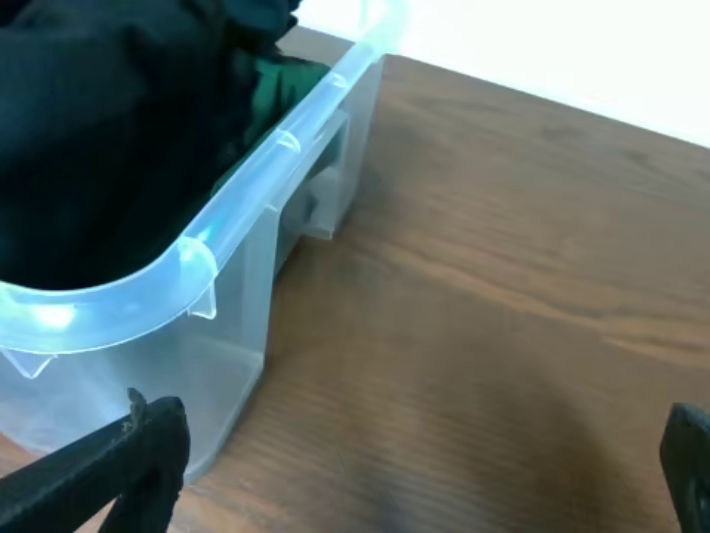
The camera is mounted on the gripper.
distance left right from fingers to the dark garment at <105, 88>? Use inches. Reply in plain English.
The horizontal offset in the image from the tool tip to the dark garment at <105, 88> is 3.8 inches to the left.
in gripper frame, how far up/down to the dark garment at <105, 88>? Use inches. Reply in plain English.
In the gripper's frame, the vertical correction needed to align with the dark garment at <105, 88> is 2.4 inches up.
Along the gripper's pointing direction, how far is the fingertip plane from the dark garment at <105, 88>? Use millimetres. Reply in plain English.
Along the tool axis, the dark garment at <105, 88> sits beyond the tool tip by 78 millimetres.
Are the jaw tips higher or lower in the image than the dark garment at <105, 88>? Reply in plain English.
In the image, the jaw tips appear lower than the dark garment at <105, 88>.
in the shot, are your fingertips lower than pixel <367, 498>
No.
